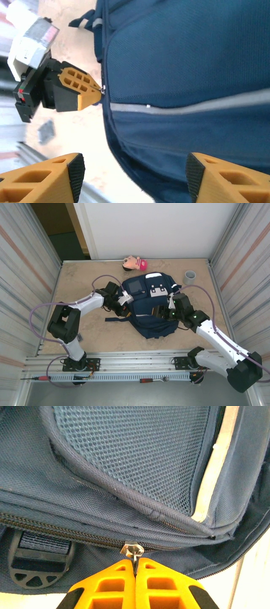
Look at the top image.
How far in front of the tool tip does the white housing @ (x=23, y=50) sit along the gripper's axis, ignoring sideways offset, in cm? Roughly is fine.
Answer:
11 cm
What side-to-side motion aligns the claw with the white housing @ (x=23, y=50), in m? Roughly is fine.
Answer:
Left: 0.12 m
